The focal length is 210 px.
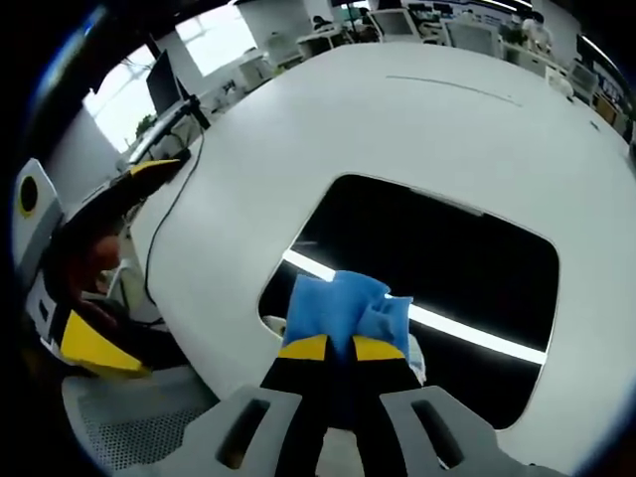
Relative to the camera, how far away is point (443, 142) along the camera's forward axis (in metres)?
0.20

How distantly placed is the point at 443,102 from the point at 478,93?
0.12 m

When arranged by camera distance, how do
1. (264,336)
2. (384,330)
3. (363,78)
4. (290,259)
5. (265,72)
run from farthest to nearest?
(265,72) > (363,78) > (290,259) > (264,336) > (384,330)

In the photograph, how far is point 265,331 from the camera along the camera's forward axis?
0.493ft

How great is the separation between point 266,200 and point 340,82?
347 millimetres

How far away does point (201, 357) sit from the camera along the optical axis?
0.497 ft

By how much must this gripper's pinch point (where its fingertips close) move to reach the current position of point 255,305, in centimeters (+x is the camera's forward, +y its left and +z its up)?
(3.1, 7.3, 0.4)

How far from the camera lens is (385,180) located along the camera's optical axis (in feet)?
0.60

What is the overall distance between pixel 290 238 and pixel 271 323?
7.7 cm

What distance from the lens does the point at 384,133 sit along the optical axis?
0.23 meters

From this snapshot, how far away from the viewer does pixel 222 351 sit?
5.91 inches

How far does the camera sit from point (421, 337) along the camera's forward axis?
0.383ft

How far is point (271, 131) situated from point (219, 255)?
22.9cm

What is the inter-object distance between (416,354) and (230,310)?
0.513ft

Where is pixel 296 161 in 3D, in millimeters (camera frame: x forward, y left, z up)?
(241, 42, 101)

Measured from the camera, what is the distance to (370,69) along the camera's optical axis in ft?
1.27

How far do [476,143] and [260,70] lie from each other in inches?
184.03

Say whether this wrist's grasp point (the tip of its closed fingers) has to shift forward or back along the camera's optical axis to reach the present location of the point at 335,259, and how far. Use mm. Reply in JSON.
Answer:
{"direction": "forward", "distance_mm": 33}

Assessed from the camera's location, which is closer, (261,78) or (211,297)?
(211,297)

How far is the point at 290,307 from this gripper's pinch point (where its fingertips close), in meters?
0.04

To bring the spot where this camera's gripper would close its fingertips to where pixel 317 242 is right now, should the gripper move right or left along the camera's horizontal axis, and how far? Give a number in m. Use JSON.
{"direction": "left", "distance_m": 0.022}

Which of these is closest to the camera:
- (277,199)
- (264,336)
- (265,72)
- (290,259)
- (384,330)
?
(384,330)

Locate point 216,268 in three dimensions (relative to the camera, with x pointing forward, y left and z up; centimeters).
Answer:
(19.6, 12.1, -2.7)

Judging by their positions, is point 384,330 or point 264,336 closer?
point 384,330

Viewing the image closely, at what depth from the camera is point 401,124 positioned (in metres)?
0.23

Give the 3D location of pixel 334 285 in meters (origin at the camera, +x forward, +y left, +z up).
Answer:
(0.124, -0.002, -0.025)
